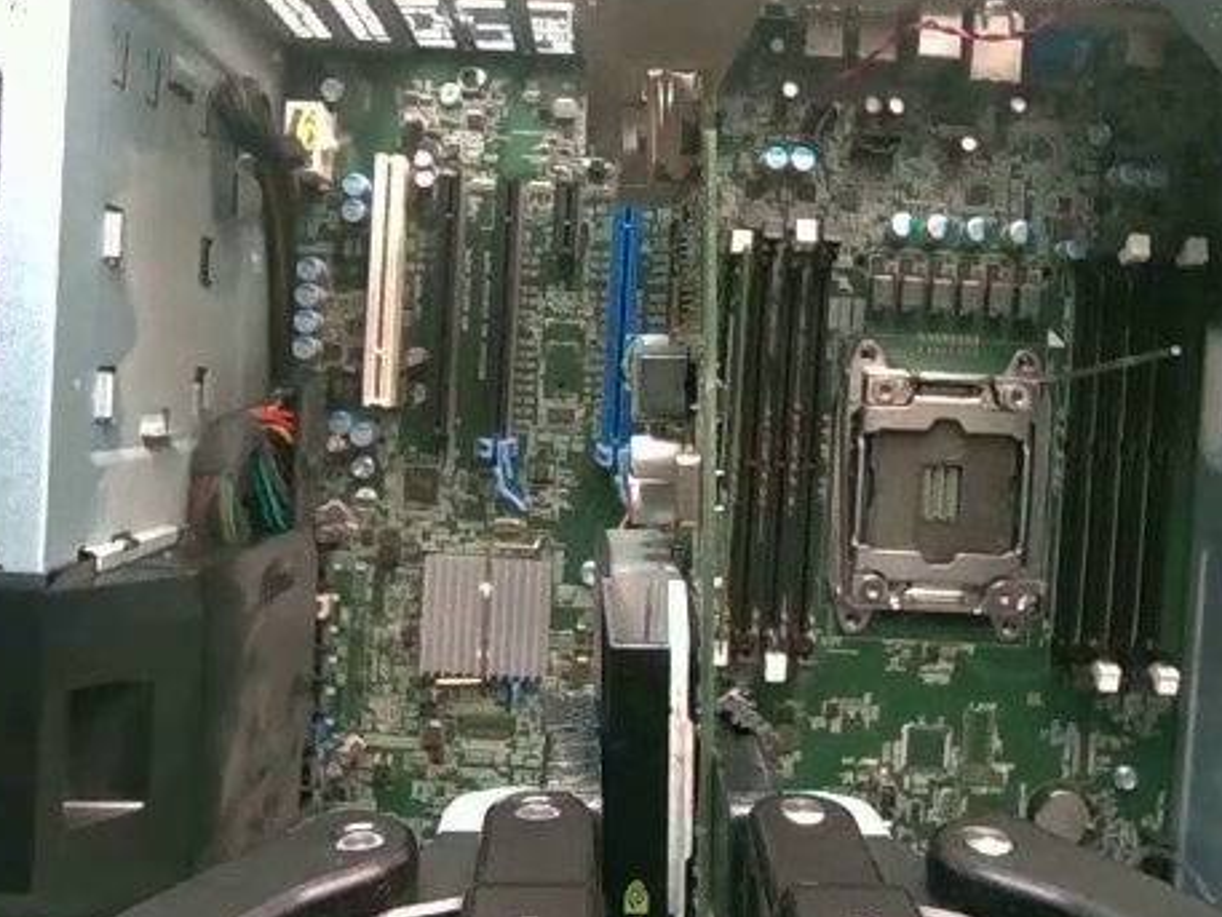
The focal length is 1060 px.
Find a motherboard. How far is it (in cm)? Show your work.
Position in the image: (915, 402)
Edge pixels: (303, 407), (1190, 447)
Size in the image = √((1190 − 303)² + (447 − 407)²) = 888 px
Physical size ≈ 31.1 cm
Distance = focal length × physical size / size in the image = 1060 × 31.1 / 888 = 37.1 cm
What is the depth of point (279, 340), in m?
0.368
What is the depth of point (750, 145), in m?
0.370
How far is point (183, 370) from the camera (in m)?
0.300
